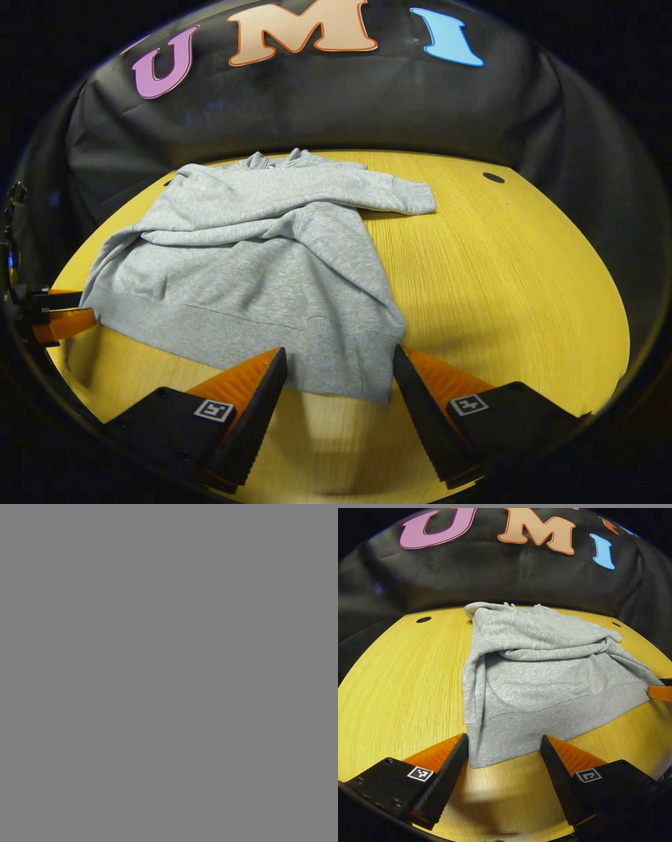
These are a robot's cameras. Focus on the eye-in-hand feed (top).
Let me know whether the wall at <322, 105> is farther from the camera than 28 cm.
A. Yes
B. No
A
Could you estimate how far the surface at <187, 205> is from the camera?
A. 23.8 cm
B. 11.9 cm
A
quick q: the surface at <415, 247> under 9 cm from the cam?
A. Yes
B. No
B
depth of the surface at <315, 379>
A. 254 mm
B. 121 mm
B
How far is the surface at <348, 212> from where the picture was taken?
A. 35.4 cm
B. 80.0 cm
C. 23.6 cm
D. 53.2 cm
C
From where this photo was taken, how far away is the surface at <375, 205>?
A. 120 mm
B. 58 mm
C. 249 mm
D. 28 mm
C
